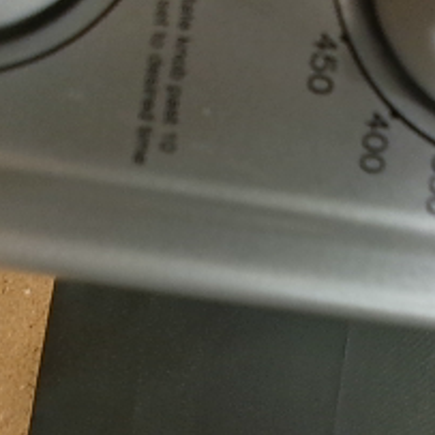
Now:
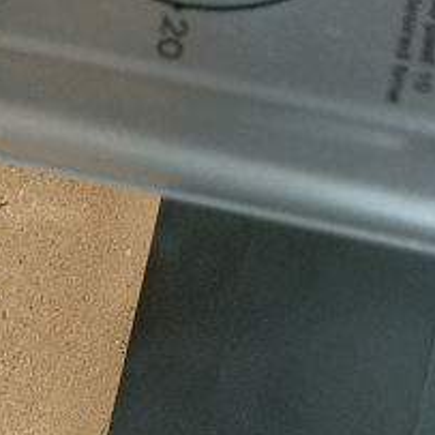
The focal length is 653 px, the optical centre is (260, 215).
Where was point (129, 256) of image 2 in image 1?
[29, 295]
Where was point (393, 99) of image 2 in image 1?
[139, 160]
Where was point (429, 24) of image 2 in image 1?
[171, 85]
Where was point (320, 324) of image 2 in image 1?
[232, 349]
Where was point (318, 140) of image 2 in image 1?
[65, 205]
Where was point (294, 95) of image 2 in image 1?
[37, 161]
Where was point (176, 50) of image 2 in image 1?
out of view
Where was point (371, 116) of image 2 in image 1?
[118, 179]
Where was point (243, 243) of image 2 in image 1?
hidden
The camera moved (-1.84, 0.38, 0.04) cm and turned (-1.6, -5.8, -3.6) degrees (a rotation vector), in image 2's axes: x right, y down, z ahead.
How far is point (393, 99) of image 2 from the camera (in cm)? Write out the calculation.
Match in image 1: (139, 160)
Lens distortion: small
Without the rotation = (139, 160) rotated by (1.6, 5.8, 3.6) degrees = (210, 137)
Parallax in x = 210 - 393 = -183 px
Pixels from centre = 210 - 260 = -50 px
Depth = (focal length * move right - pixels from centre * move ahead) / parallax = (653 * (-1.84) - (-50) * 0.04) / (-183) = (-1201.52 - (-2)) / (-183) = -1199.52 / (-183) = 6.6 cm
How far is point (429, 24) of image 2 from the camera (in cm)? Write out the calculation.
Match in image 1: (171, 85)
Lens distortion: small
Without the rotation = (171, 85) rotated by (1.6, 5.8, 3.6) degrees = (246, 64)
Parallax in x = 246 - 429 = -183 px
Pixels from centre = 246 - 260 = -14 px
Depth = (focal length * move right - pixels from centre * move ahead) / parallax = (653 * (-1.84) - (-14) * 0.04) / (-183) = (-1201.52 - (-0.56)) / (-183) = -1200.96 / (-183) = 6.6 cm
